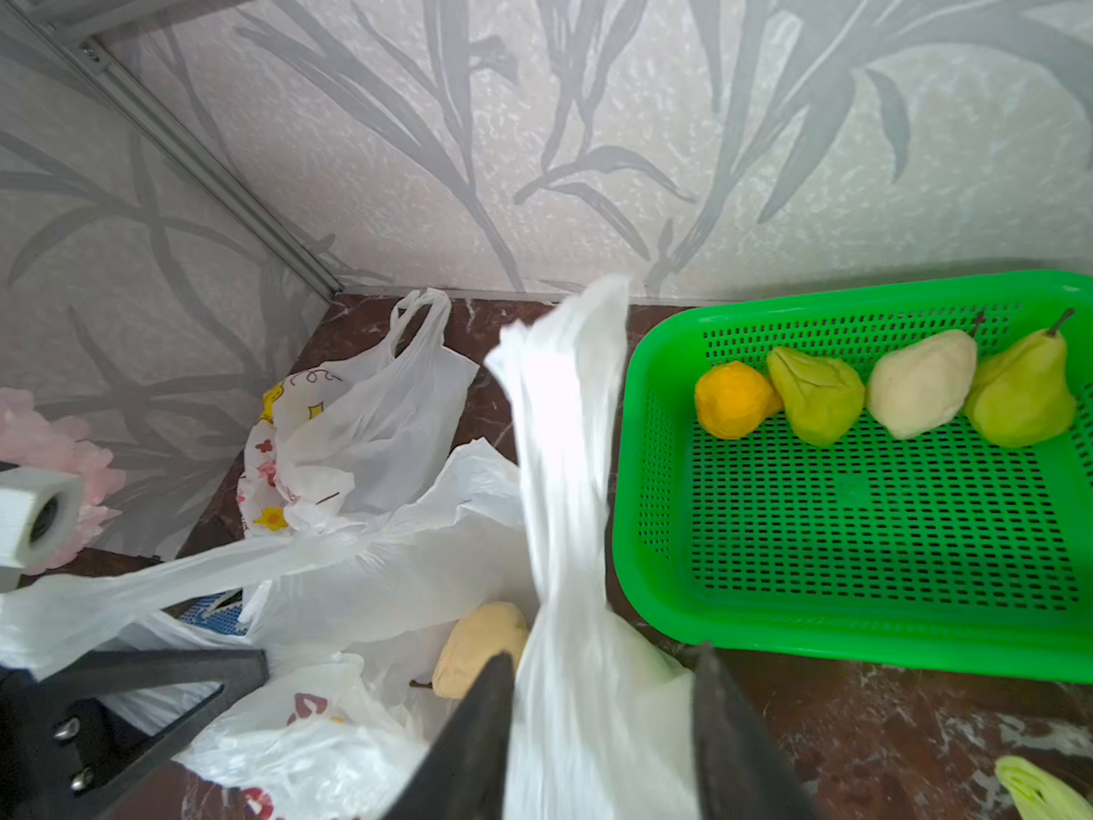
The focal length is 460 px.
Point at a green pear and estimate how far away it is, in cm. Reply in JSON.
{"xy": [1020, 405], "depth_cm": 35.0}
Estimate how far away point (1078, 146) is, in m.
0.340
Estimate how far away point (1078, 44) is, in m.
0.297
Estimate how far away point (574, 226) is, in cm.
55.2
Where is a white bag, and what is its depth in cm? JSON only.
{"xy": [361, 414], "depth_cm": 57.2}
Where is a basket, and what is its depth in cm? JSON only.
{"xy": [1071, 559], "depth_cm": 34.0}
